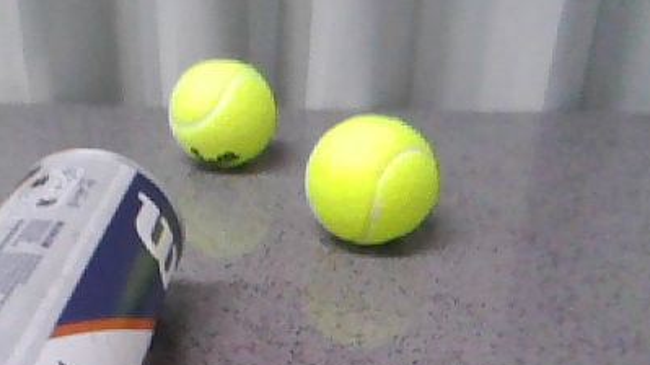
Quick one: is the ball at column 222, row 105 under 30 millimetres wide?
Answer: no
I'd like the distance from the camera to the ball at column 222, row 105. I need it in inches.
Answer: 19.0
